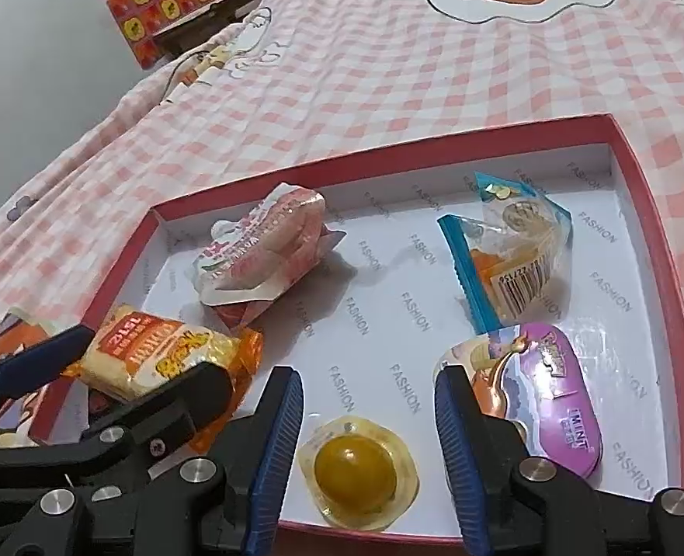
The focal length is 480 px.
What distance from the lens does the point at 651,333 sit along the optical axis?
0.143 m

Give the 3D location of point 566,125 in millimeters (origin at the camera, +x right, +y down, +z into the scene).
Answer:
(101, -69, 191)

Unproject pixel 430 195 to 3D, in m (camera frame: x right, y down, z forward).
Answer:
(0.045, -0.042, 0.238)

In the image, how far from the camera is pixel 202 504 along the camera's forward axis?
0.073 metres

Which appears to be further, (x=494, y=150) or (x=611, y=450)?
(x=494, y=150)

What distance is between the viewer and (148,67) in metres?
1.917

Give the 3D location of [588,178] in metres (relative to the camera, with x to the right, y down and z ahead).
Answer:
(0.117, -0.046, 0.201)

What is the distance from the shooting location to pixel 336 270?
231 mm

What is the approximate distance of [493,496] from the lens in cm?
7.2

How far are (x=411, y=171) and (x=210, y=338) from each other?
12.9 centimetres

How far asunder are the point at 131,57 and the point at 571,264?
2.187 m

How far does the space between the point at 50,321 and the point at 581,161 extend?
36.5 centimetres

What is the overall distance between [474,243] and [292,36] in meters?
0.527

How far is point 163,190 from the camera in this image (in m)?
0.370

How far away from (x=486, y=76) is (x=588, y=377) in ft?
0.892

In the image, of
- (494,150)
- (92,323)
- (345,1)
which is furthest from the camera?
(345,1)

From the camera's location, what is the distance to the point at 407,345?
7.36 inches

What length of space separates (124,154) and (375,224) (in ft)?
1.426

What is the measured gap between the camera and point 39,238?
1.450 ft

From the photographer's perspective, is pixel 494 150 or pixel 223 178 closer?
pixel 494 150

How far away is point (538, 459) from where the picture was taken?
0.259 ft

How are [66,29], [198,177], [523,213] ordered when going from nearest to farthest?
[523,213]
[198,177]
[66,29]

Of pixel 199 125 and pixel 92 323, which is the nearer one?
pixel 92 323
